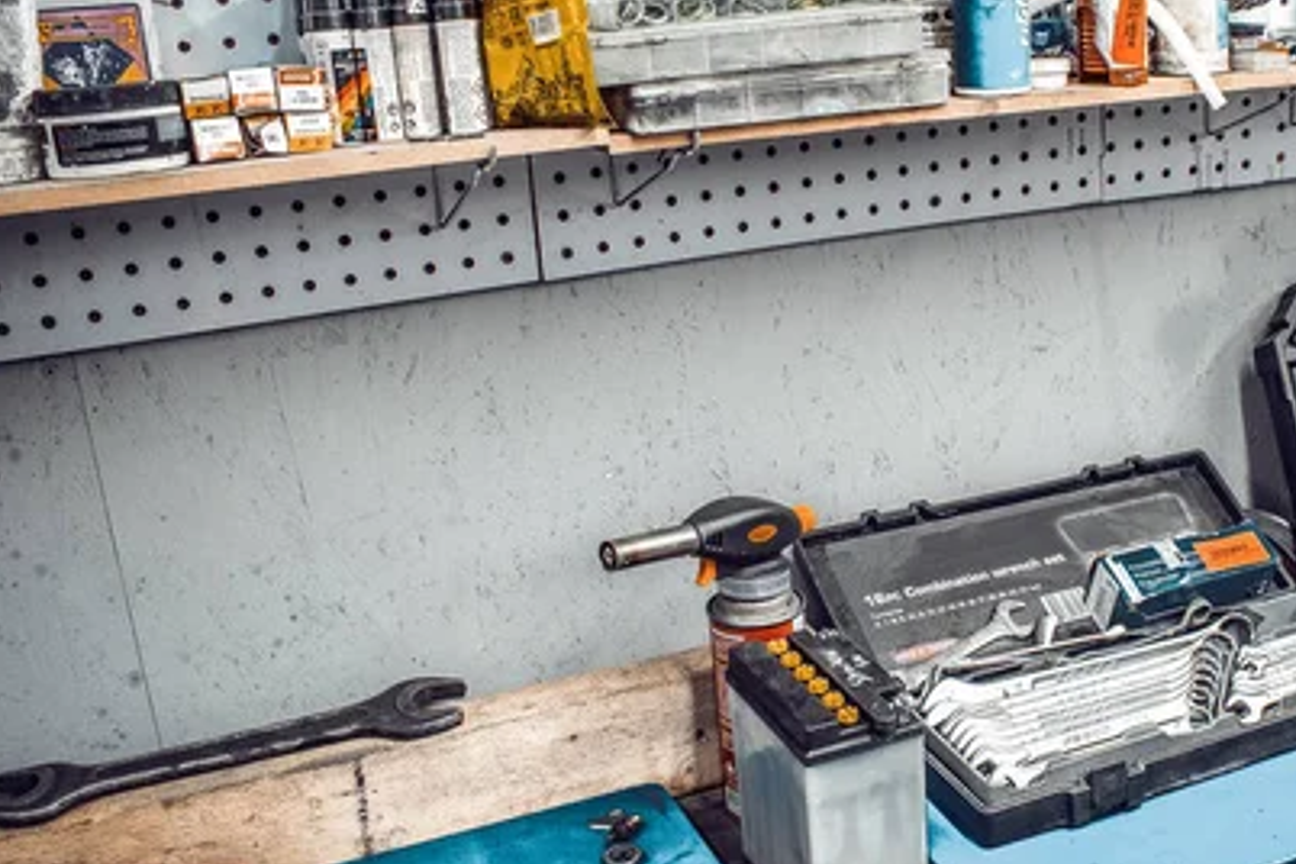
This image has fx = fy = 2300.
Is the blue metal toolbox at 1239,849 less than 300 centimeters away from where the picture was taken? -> Yes.
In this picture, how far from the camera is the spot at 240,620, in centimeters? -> Maybe 141.9 centimeters.
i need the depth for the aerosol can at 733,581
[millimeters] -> Depth: 1436 millimeters.
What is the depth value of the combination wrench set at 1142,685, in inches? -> Its depth is about 57.8 inches.
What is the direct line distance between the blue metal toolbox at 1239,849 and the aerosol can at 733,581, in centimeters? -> I get 35.3 centimeters.
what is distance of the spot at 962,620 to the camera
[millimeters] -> Close to 1543 millimeters.
